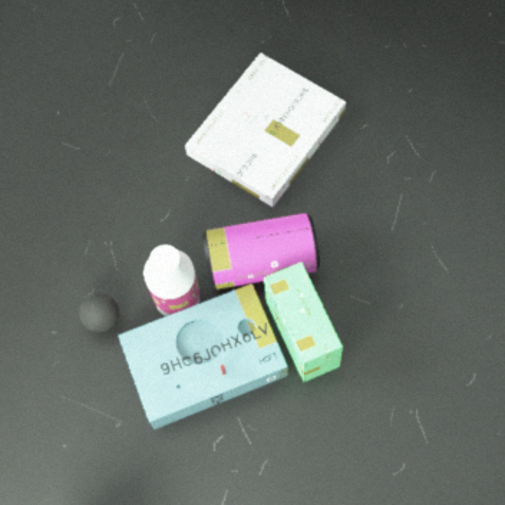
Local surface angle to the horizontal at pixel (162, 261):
1°
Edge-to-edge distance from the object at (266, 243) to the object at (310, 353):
0.5 centimetres
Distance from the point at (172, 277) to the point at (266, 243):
11.2 centimetres
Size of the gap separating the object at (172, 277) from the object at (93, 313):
3.9 centimetres
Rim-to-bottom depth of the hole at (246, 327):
1.0 centimetres
